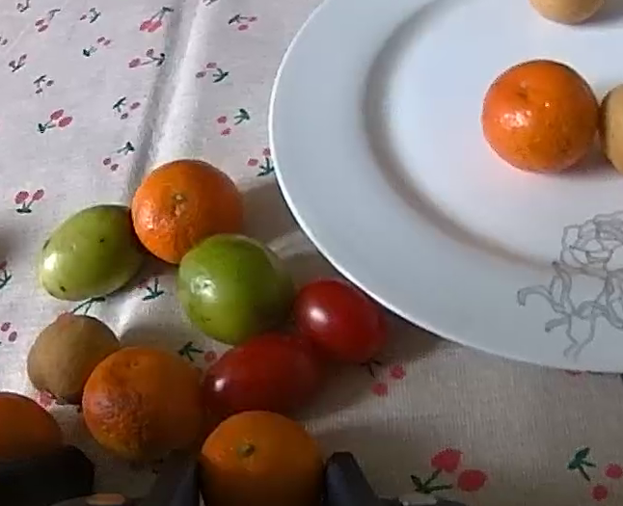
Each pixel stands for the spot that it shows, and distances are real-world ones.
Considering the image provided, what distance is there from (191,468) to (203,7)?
9.17 inches

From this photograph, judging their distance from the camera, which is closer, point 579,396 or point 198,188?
point 579,396

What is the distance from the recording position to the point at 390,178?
0.212m

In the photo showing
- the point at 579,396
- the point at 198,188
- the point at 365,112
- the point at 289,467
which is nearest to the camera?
the point at 289,467

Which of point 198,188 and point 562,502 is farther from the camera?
point 198,188

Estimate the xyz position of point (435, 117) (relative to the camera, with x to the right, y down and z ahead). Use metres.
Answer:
(0.040, -0.044, 0.227)

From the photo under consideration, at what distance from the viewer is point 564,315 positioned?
0.553ft

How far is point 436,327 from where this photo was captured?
0.173 m

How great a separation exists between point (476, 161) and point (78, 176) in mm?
147

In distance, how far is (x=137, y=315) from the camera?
214 millimetres

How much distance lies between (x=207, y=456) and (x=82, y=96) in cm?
20.6

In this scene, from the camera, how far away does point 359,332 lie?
0.179 m

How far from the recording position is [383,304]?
181 millimetres

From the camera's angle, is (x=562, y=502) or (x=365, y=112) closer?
(x=562, y=502)

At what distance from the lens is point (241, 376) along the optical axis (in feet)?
0.578

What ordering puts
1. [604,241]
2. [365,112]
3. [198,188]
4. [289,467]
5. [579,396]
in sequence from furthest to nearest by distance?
1. [365,112]
2. [198,188]
3. [604,241]
4. [579,396]
5. [289,467]

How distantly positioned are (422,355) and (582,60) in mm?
121

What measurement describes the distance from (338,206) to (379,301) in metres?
0.035

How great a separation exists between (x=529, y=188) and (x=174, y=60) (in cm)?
16.2

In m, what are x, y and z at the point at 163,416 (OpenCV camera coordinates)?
(-0.036, 0.040, 0.170)

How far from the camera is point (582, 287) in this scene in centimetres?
17.4

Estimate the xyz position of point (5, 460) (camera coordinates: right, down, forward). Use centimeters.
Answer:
(-7.8, 5.3, 16.7)

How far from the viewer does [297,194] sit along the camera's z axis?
20.8 cm
